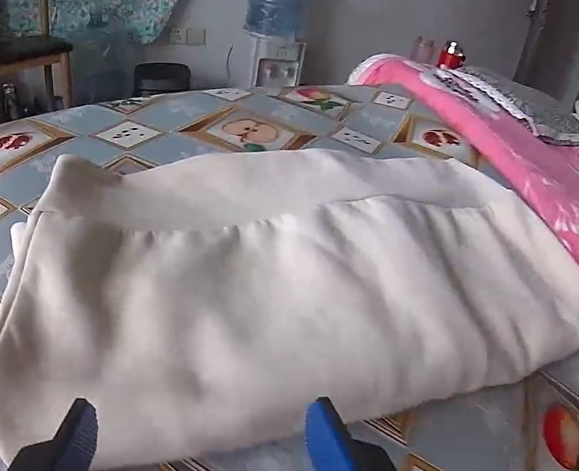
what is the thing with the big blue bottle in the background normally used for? it's a water dispenser, used for pouring drinking water.
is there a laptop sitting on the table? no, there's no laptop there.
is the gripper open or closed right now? it's open, with a wide gap between its two fingertips.
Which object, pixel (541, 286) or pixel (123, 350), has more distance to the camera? pixel (541, 286)
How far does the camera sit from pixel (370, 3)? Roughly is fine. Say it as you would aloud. one thousand nine hundred forty-nine millimetres
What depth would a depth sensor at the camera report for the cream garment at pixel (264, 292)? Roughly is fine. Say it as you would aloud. two hundred forty-two millimetres
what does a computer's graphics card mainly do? it handles the work of drawing images and video for the screen.
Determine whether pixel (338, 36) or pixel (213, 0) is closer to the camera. pixel (213, 0)
